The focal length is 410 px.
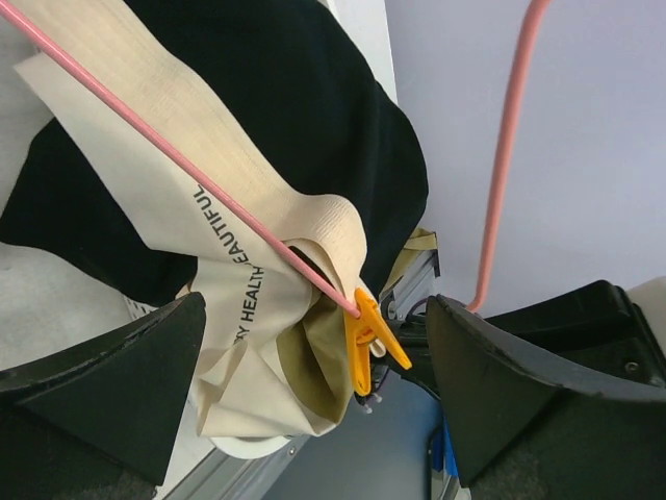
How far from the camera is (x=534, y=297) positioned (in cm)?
72.2

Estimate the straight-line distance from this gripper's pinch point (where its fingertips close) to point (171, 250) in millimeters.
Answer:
82

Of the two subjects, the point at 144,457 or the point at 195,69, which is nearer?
the point at 144,457

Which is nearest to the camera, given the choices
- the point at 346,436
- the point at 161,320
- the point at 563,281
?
the point at 161,320

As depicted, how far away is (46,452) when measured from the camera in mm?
67

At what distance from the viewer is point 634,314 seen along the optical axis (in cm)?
20.6

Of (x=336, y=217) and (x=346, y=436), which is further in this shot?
(x=346, y=436)

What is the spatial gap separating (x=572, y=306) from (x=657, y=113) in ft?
1.632

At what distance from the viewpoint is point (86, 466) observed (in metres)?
0.077

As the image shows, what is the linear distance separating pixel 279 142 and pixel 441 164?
1.814 feet

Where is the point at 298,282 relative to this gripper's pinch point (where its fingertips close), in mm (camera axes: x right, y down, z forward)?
(-14, -1, 84)

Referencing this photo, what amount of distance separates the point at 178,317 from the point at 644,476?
4.38 inches

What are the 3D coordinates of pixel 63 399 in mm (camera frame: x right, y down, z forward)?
(-47, 25, 70)

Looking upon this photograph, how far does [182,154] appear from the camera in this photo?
0.612 feet

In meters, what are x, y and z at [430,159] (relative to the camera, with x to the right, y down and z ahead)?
(0.177, -0.169, 0.727)

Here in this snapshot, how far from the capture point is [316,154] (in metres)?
0.241

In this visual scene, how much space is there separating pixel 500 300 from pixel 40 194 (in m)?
0.744

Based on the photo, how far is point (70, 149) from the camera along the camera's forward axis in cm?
16.4

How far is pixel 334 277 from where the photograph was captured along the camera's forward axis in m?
0.206

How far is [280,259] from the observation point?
0.215 m

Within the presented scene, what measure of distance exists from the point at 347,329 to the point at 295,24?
17.4cm

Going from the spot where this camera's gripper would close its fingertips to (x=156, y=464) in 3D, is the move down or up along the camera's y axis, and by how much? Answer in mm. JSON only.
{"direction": "down", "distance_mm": 38}

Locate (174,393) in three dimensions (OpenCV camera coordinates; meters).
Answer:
(-0.046, 0.040, 0.119)

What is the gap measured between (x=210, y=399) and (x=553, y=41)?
25.25 inches

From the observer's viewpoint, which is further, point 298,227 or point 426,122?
point 426,122

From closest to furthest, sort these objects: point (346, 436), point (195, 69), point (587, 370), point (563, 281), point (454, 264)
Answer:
point (587, 370) < point (195, 69) < point (346, 436) < point (563, 281) < point (454, 264)

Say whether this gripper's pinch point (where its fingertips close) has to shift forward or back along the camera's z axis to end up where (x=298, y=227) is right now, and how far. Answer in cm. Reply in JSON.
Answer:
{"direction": "forward", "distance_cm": 6.3}
